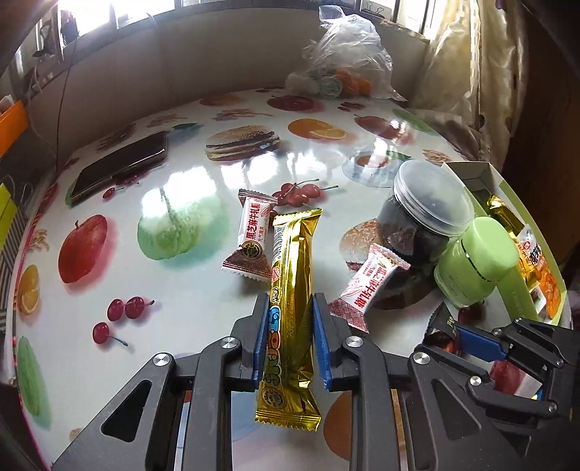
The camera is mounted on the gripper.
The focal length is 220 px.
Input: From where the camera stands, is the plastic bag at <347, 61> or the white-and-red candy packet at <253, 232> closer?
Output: The white-and-red candy packet
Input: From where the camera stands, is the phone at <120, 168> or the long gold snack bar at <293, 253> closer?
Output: The long gold snack bar
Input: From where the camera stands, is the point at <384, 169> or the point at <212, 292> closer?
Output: The point at <212, 292>
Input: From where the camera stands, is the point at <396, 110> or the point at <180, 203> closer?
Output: The point at <180, 203>
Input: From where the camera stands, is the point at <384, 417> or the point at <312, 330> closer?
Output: The point at <384, 417>
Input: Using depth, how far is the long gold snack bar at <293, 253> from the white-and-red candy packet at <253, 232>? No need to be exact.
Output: 0.05 meters
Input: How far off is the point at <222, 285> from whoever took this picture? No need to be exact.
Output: 0.15 meters
